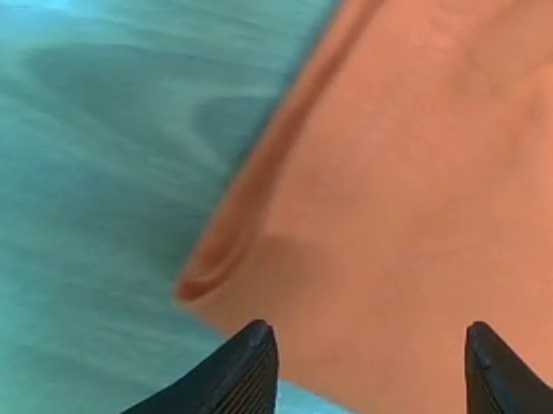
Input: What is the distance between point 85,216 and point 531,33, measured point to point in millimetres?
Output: Approx. 115 millimeters.
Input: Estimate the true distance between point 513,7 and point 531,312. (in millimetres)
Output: Approx. 80 millimeters.
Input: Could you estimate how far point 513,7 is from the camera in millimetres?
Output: Approx. 190 millimeters.
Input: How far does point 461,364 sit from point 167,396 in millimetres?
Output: Approx. 114 millimeters.
